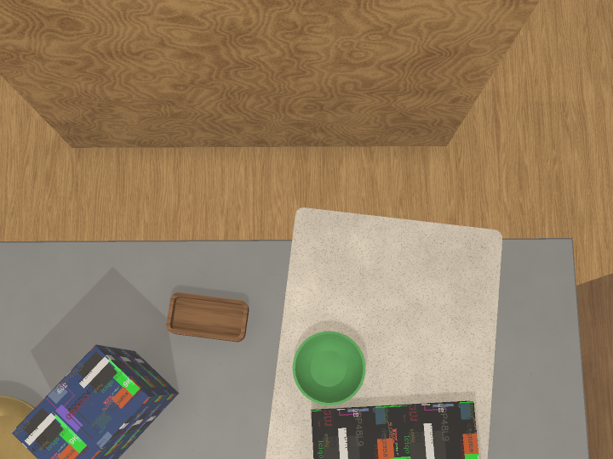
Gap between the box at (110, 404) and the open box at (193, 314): 4.4cm
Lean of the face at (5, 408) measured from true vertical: 53°
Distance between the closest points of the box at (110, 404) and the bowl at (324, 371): 13.4cm
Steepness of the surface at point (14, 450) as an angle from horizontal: 0°
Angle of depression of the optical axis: 79°
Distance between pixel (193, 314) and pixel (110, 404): 20.4cm
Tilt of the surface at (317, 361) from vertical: 90°
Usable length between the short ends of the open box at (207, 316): 8.2cm
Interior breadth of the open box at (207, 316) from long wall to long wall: 3.8cm
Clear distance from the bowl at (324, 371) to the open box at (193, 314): 6.3cm
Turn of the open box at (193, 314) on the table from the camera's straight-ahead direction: 86°
